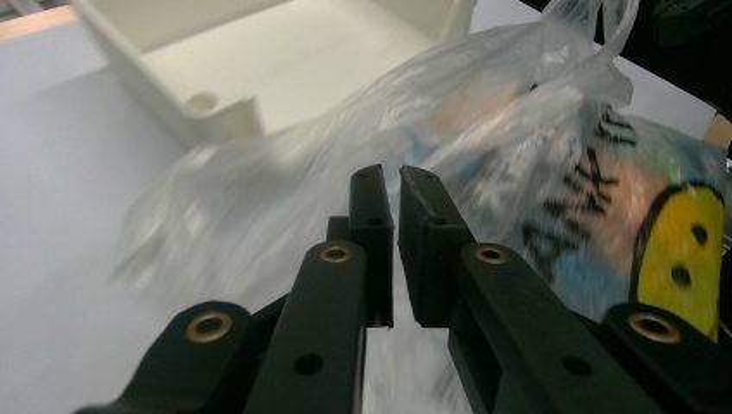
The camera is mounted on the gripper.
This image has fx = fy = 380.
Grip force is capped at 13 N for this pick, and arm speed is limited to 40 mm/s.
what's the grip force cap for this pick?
13 N
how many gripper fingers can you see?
Two
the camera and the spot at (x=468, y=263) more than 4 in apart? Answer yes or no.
No.
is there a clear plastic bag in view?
Yes, a clear plastic bag is in the middle of the view.
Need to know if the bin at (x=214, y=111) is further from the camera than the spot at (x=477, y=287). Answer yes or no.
Yes.
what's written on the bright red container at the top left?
The container there is white or cream, not red, and no writing is visible on it.
